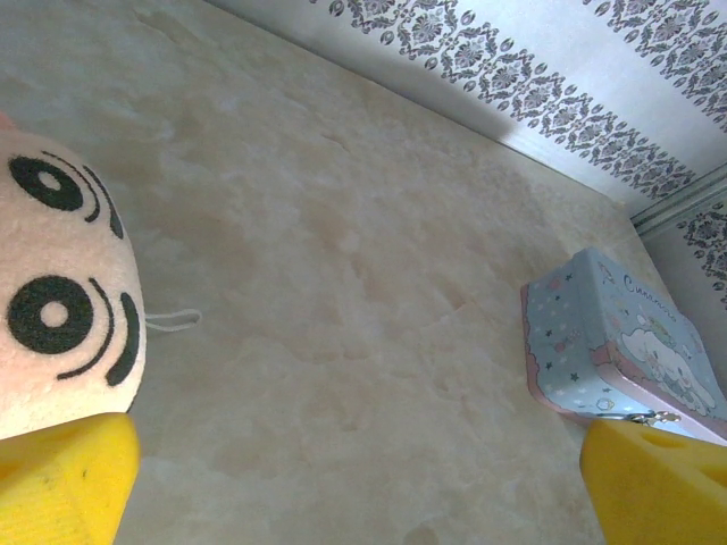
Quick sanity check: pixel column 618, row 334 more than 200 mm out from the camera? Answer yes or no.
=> yes
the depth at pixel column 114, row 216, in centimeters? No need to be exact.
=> 16 cm
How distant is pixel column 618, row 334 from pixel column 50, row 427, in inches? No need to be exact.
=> 15 in
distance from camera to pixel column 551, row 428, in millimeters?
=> 364 mm
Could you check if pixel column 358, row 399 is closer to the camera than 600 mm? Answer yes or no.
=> yes
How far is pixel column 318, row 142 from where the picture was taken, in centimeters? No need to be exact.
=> 37 cm
